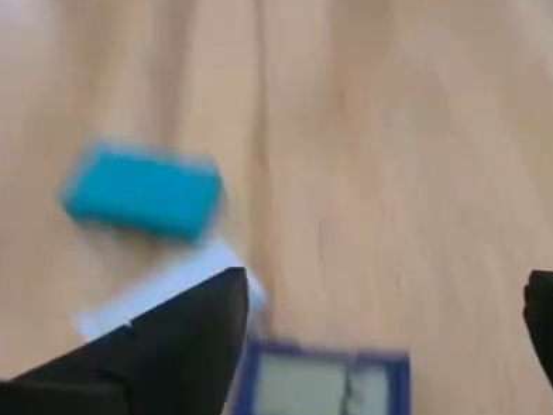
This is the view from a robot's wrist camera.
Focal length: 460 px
### What is the depth value of the bright blue block at (137, 189)?
about 204 mm

### Guess the length of the bright blue block at (137, 189).
about 66 mm

